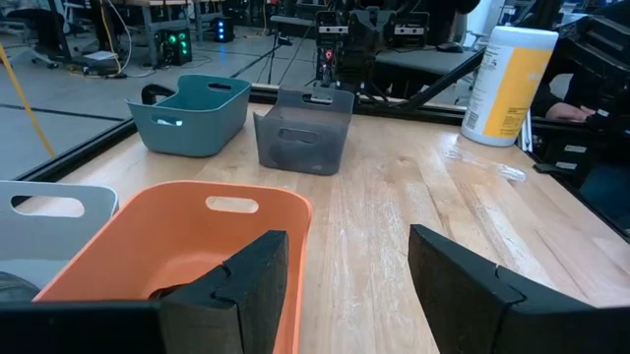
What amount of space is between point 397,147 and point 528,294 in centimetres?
55.1

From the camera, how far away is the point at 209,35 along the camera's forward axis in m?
5.35

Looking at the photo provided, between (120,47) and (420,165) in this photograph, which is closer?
(420,165)

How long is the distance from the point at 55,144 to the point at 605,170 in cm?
314.5

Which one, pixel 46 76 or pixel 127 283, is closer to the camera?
pixel 127 283

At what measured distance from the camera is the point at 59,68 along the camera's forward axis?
4.17m

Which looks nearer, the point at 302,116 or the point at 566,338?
the point at 566,338

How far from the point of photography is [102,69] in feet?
13.52

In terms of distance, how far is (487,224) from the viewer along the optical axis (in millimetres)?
405

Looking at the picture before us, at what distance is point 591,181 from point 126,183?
986mm

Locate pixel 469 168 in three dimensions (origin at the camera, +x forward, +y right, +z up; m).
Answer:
(0.543, 0.259, 0.020)

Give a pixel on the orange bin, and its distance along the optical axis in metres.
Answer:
(178, 247), 0.300 metres

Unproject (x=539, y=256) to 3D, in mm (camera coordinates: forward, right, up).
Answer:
(360, 253, -86)

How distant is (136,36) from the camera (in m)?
4.57

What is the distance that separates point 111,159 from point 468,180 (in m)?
0.55

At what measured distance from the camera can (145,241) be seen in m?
0.27

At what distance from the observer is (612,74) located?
67.1cm

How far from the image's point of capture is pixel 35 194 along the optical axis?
0.26 meters
